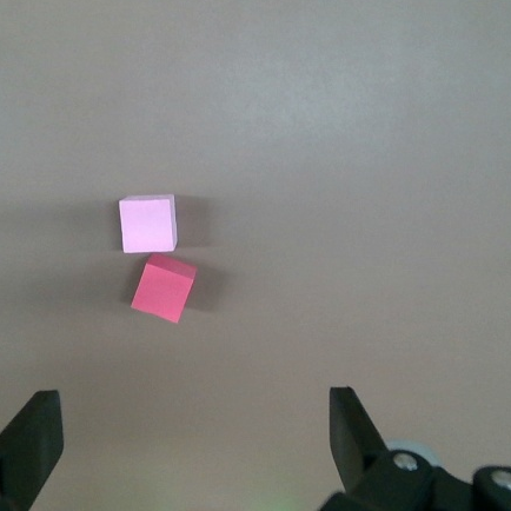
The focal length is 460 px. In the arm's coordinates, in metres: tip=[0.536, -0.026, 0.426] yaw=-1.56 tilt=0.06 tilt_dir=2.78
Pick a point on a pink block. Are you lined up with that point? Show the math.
Pink block: at (167, 278)
Spot straight below the gripper: (222, 218)
Error right in the picture ~ -0.065 m
Error up in the picture ~ -0.064 m
Picture right, in the arm's axes = (cos(yaw), sin(yaw)) = (cos(-1.56), sin(-1.56)) = (0.011, -1.000)
Picture up, in the arm's axes = (-sin(yaw), cos(yaw)) = (1.000, 0.011)
Move = error right * picture right + error up * picture up = -0.065 * (0.011, -1.000) + (-0.064) * (1.000, 0.011) = (-0.065, 0.064) m
Goal = tip + move = (0.536, -0.026) + (-0.065, 0.064) = (0.471, 0.038) m
Distance to move = sqrt((-0.065)**2 + 0.064**2) = 0.091 m
Lined up (within 0.02 m)? 0.091 >= 0.02, so no
